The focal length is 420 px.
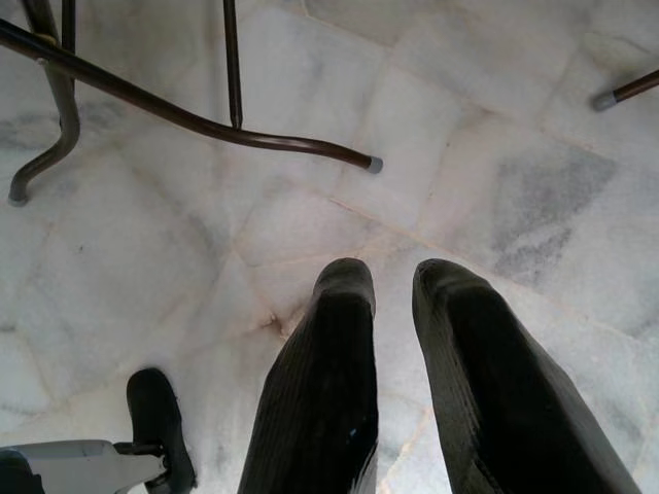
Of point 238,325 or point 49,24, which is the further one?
point 238,325

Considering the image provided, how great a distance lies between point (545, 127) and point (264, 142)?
47.7 cm

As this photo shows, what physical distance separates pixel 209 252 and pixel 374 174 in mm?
309

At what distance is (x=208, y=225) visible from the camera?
711 mm

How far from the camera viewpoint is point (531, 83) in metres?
0.73

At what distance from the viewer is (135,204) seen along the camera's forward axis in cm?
73.0

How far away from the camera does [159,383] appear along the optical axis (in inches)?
25.65

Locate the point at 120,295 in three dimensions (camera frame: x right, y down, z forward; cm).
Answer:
(-35.4, 9.2, 70.0)

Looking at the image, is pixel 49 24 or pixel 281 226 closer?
pixel 49 24

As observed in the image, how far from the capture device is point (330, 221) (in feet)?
2.29

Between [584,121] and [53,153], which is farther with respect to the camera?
[584,121]

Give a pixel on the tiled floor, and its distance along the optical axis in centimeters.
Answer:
(494, 124), 71.3 centimeters

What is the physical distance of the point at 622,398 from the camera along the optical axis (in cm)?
61.5

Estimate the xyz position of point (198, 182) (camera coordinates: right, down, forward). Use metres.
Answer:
(-0.231, -0.103, 0.728)

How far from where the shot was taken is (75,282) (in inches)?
28.02

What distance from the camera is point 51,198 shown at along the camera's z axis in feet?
2.45

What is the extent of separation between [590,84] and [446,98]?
24.8 cm

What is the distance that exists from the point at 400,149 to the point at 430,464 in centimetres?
50.1
